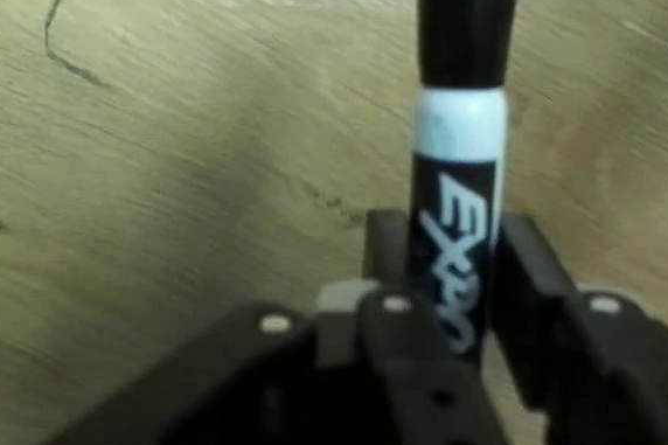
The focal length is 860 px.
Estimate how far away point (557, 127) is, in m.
0.32
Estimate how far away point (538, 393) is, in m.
0.14
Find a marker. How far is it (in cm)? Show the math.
Pixel: (466, 26)
Opposite edges: (415, 139), (505, 146)
Apparent span = √((505 - 415)² + (146 - 139)²) = 90 px
Actual span ≈ 1.6 cm
Depth = focal length · actual span / apparent span = 860 · 1.6 / 90 = 15.3 cm
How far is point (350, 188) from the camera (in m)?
0.33
